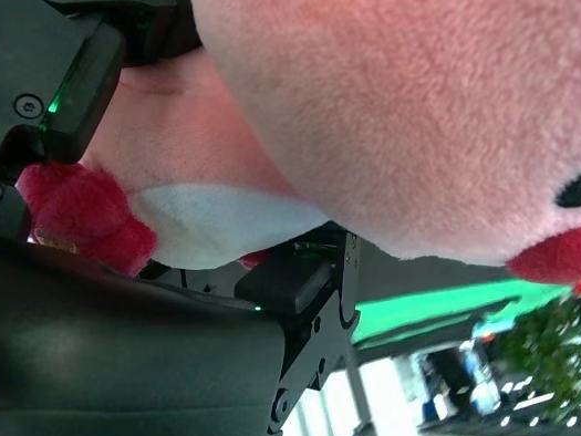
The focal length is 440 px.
Compute the depth of the doll located at column 414, row 90 in camera coordinates.
=> ~7.5 cm
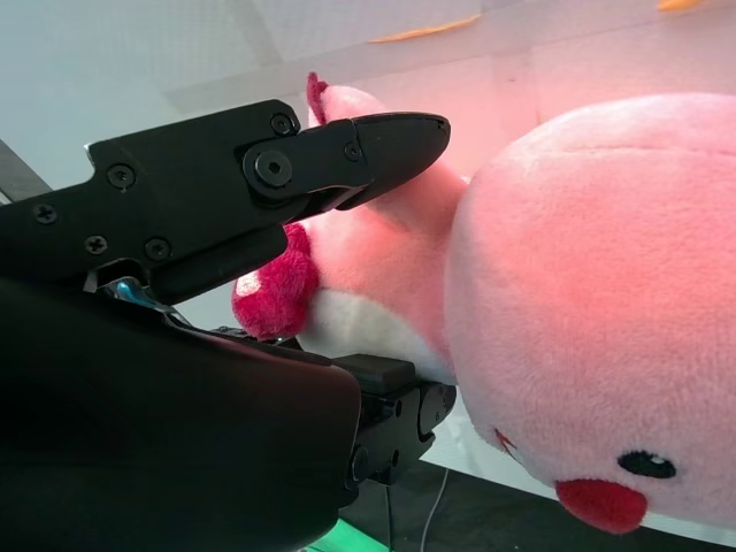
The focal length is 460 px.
Compute the depth of the surface at column 431, row 484 in camera coordinates.
=> ~82.4 cm
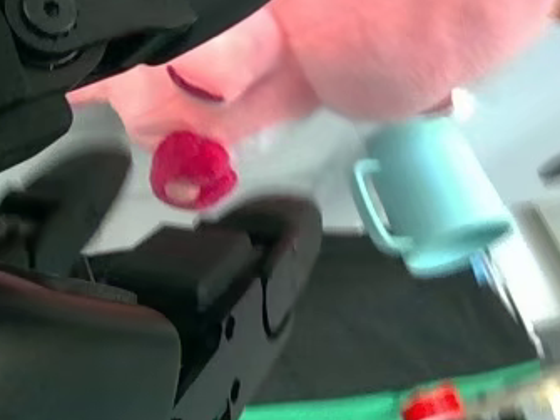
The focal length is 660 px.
Compute the depth of the surface at column 392, row 375 in camera coordinates.
=> ~96.9 cm
